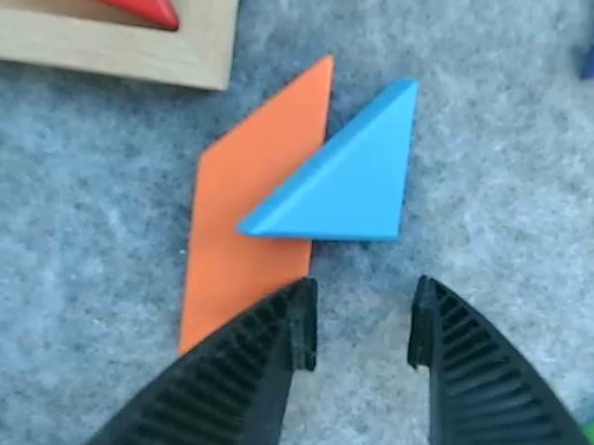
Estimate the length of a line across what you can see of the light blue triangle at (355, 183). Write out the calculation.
Physical size ~ 2.4 cm
Edges: (322, 148), (399, 231)
Apparent size = sqrt((399 - 322)**2 + (231 - 148)**2) = 113 px
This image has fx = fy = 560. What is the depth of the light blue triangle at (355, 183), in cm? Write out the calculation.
Depth = focal length * physical size / apparent size = 560 * 2.4 / 113 = 11.9 cm
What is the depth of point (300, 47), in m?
0.121
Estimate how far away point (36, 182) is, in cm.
12.1
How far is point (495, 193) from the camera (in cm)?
12.7
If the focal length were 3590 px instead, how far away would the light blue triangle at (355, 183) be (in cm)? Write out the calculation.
Depth = focal length * physical size / apparent size = 3590 * 2.4 / 113 = 76.2 cm
